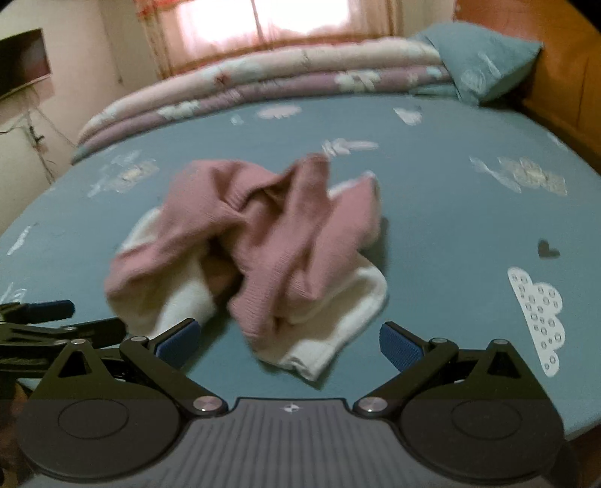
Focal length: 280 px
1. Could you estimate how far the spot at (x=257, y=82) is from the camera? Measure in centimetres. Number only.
89.3
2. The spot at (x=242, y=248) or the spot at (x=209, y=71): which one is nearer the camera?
spot at (x=242, y=248)
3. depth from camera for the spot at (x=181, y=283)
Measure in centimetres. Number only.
23.5
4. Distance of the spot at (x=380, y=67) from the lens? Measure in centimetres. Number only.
80.9
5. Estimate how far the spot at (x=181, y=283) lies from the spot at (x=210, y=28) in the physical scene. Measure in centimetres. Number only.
254.8
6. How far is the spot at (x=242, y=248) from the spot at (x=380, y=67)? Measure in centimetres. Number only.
96.2
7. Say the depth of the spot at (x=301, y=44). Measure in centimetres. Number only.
181.6
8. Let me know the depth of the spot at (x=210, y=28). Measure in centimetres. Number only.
171.0
